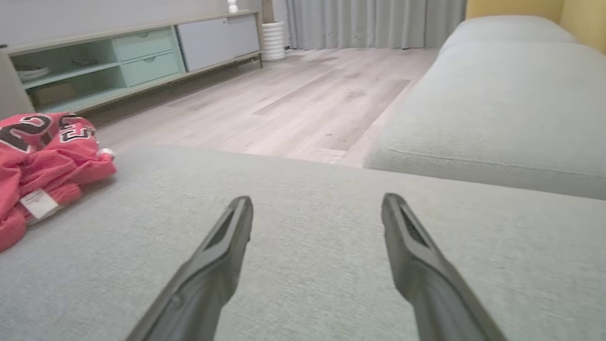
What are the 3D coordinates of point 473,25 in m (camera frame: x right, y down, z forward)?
(0.983, -0.840, 1.841)

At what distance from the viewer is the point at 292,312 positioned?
22.4 centimetres

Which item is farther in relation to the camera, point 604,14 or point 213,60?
point 213,60

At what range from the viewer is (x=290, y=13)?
153.78 inches

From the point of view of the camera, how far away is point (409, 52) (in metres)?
3.21

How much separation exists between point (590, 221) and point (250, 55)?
2993mm

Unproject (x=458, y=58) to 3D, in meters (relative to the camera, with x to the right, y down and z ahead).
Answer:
(0.501, -0.361, 1.032)

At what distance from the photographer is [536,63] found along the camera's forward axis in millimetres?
859

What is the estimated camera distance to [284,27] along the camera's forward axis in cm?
391.3

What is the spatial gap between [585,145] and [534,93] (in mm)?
209

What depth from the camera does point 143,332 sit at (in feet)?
0.20

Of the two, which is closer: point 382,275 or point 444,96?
point 382,275

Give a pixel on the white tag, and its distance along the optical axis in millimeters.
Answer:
(38,204), 375 millimeters

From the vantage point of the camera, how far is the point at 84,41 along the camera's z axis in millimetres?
1781

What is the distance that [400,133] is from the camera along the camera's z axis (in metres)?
0.59

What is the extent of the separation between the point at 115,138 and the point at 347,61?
213.9 cm

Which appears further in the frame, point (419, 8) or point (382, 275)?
point (419, 8)

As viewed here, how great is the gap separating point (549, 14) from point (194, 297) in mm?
2804
